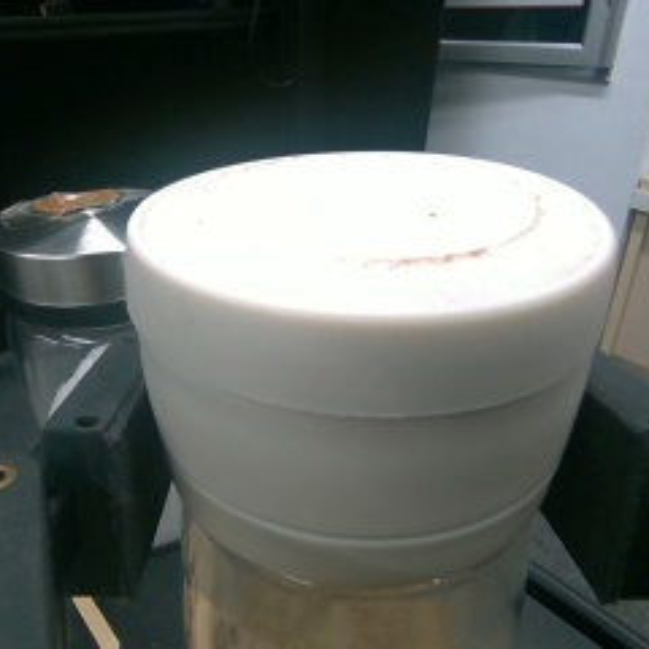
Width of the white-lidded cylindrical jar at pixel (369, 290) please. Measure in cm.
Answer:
I'd say 5.2 centimetres.
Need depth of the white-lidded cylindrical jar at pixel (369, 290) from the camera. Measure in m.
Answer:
Close to 0.058 metres.
